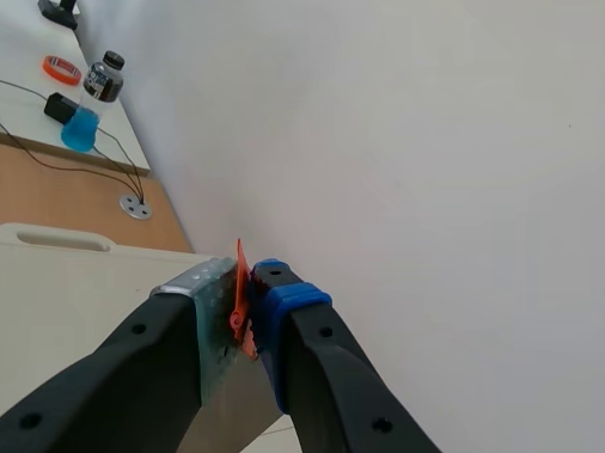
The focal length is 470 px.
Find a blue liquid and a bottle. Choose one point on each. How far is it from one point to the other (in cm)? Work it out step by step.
Blue liquid: pixel (78, 134), depth ~ 99.5 cm
Bottle: pixel (102, 84), depth ~ 92.3 cm
Offset across the image ~ 11.3 cm
Depth offset = 99.5 - 92.3 = 7.2 cm
Straight-line distance = sqrt(offset across the image**2 + depth offset**2) = sqrt(11.3**2 + 7.2**2) = 13.4 cm
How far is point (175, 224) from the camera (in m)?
1.051
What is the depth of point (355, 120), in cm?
76.3
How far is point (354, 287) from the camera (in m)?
0.745
